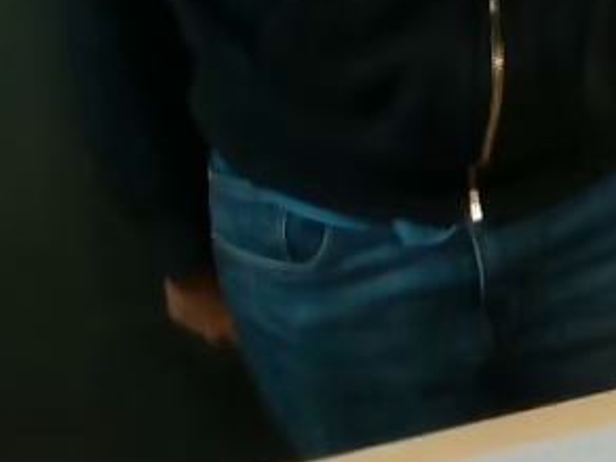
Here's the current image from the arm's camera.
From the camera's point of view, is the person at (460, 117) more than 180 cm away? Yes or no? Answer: No.
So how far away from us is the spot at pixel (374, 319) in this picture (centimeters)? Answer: 88 cm from the camera.
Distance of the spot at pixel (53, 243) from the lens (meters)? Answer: It's 1.16 m away.
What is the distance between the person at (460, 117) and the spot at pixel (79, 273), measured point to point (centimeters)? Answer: 48 cm
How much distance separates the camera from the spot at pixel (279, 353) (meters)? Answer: Roughly 0.93 m.
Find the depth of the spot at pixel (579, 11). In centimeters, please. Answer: I'd estimate 80 cm.
